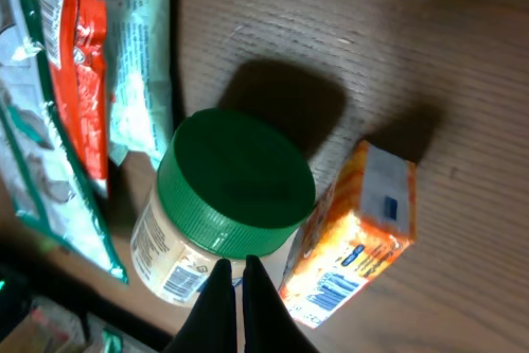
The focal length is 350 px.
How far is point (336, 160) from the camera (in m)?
0.166
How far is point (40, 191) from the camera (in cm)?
24.4
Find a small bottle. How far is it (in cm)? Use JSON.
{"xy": [230, 200], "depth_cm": 12.6}
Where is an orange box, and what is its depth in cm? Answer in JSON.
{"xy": [355, 235], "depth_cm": 11.9}
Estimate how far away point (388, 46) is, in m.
0.130
